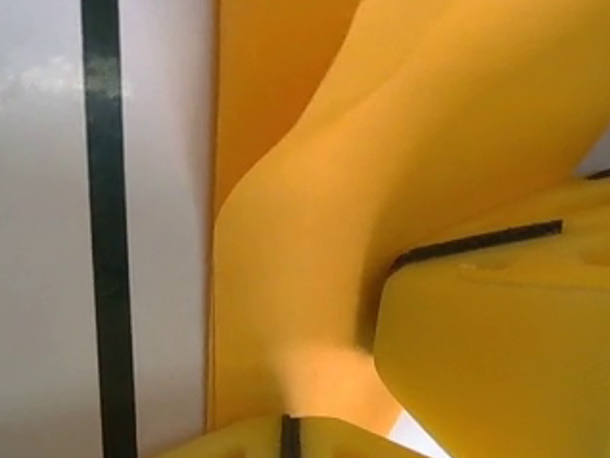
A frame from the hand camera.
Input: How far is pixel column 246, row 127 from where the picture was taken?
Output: about 8.4 centimetres
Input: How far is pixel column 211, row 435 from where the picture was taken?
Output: about 8.5 centimetres
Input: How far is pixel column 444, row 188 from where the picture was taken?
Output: about 10.4 centimetres
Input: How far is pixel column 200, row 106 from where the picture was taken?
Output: about 8.1 centimetres
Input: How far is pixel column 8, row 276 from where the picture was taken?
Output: about 7.2 centimetres
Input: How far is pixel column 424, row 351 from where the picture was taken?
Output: about 9.4 centimetres
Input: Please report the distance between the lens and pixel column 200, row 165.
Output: about 8.3 centimetres
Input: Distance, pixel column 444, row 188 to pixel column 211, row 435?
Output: about 4.5 centimetres
